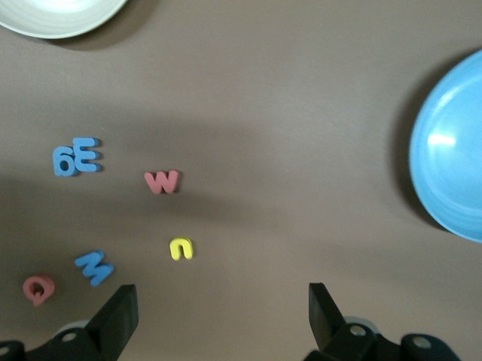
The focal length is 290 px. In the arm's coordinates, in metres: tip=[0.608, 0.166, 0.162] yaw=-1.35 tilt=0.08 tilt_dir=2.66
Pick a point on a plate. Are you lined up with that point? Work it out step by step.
Plate: pixel (46, 19)
Where the gripper would land: (239, 209)
Gap right in the image ≈ -0.186 m
Gap up in the image ≈ 0.198 m
Image right, in the arm's axes = (cos(yaw), sin(yaw)) = (cos(-1.35), sin(-1.35)) = (0.219, -0.976)
Image up, in the arm's axes = (-sin(yaw), cos(yaw)) = (0.976, 0.219)
Move = gap right × image right + gap up × image up = -0.186 × (0.219, -0.976) + 0.198 × (0.976, 0.219) = (0.153, 0.225) m
New position = tip + move = (0.608, 0.166) + (0.153, 0.225) = (0.761, 0.391) m
Length of the move = √(0.153² + 0.225²) = 0.272 m
Lined up (within 0.02 m)? 0.272 ≥ 0.02, so no
